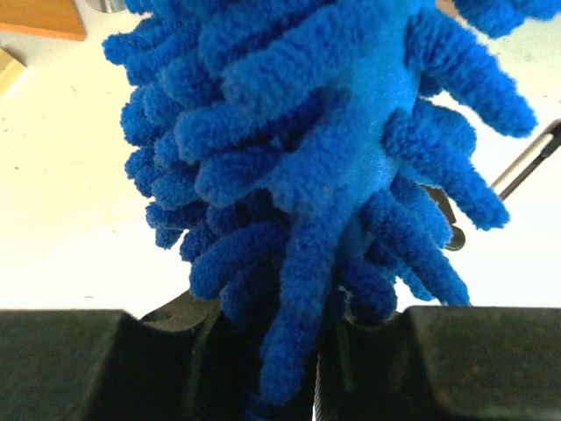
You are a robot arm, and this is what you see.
In three-dimensional space, how far apart are the spot at pixel (451, 243) and the spot at pixel (409, 142) (cm)? Return JSON.
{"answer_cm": 33.8}
From the camera's point of view, is the spot at pixel (430, 109) or the spot at pixel (451, 243) farther away? Return JSON.
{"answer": "spot at pixel (451, 243)"}
Range to the spot at pixel (295, 235) (cm)? Return JSON.
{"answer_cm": 7.5}
Answer this for the image: the spot at pixel (24, 121) closer to the camera than the spot at pixel (409, 142)? Return JSON.
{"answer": false}
How much distance separates the camera from the spot at pixel (433, 42) (cm)? Return JSON.
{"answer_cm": 6.8}
Please report the distance between the lens and the spot at pixel (421, 45). Report lengths in cm. Return JSON.
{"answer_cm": 6.9}
